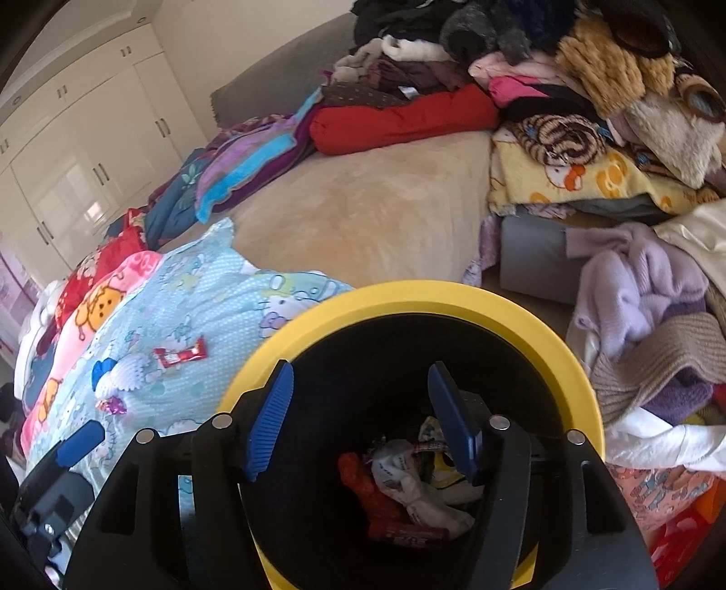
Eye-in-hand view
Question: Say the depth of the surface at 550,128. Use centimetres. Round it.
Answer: About 39 cm.

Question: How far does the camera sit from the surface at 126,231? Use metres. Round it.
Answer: It's roughly 0.72 m from the lens.

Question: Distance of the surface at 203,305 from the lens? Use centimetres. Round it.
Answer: Maybe 35 cm.

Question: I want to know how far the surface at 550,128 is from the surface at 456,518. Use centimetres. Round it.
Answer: That's roughly 68 cm.

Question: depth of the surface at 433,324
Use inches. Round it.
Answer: I'd say 9 in.

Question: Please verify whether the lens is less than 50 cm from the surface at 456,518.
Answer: yes

